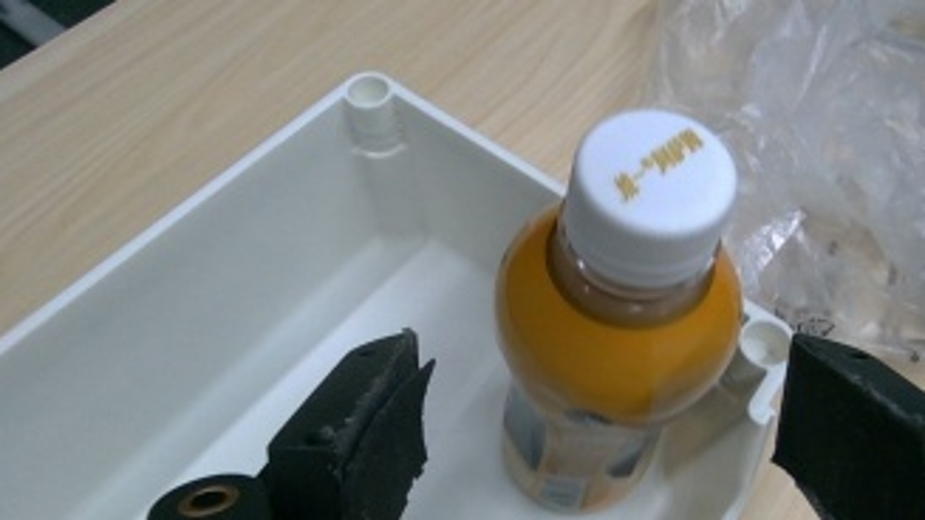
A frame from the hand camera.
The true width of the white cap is 2.7 cm.
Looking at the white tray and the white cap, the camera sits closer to the white cap.
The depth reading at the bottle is 11.6 cm.
